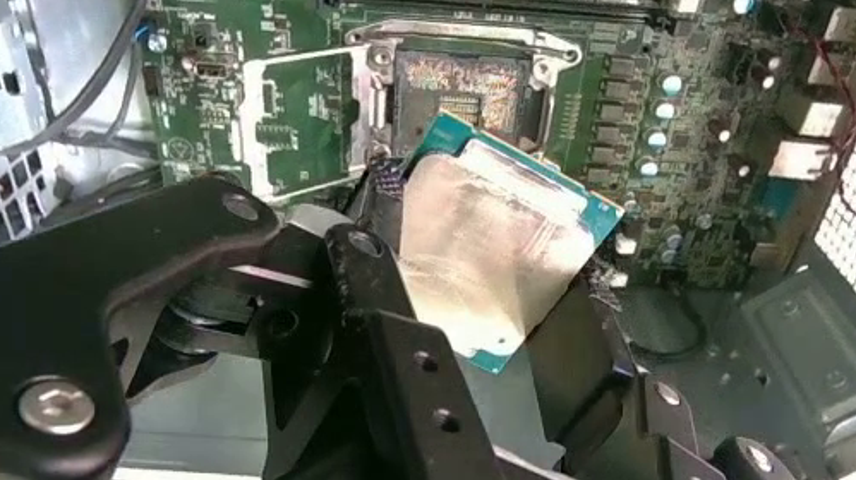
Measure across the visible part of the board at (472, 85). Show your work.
Real size ≈ 28.8 cm
Edge pixels: (148, 85), (800, 85)
Apparent size = 800 - 148 = 652 px
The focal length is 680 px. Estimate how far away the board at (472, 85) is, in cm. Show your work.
Distance from the camera = focal length × real size / apparent size = 680 × 28.8 / 652 = 30.0 cm
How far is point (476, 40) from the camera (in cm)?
29.2
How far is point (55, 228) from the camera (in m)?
0.08
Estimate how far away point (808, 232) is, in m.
0.31
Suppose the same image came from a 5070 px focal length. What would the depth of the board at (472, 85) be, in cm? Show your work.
Distance from the camera = focal length × real size / apparent size = 5070 × 28.8 / 652 = 224.0 cm
